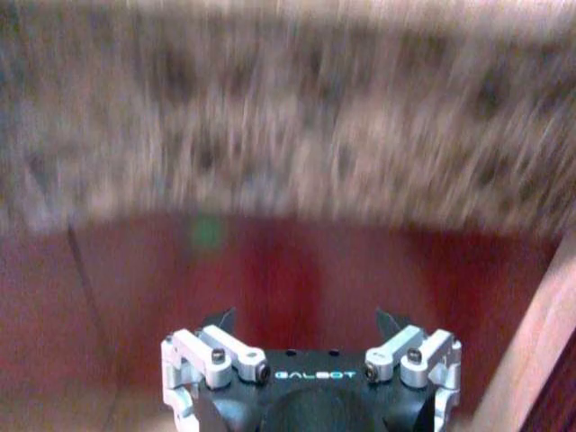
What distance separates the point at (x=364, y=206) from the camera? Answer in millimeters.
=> 378
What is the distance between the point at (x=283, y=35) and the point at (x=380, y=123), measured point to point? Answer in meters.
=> 0.13
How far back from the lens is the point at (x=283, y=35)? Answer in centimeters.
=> 30
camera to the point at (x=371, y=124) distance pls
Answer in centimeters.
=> 34
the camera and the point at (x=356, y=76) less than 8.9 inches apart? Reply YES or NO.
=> NO
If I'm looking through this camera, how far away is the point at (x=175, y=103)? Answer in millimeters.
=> 333
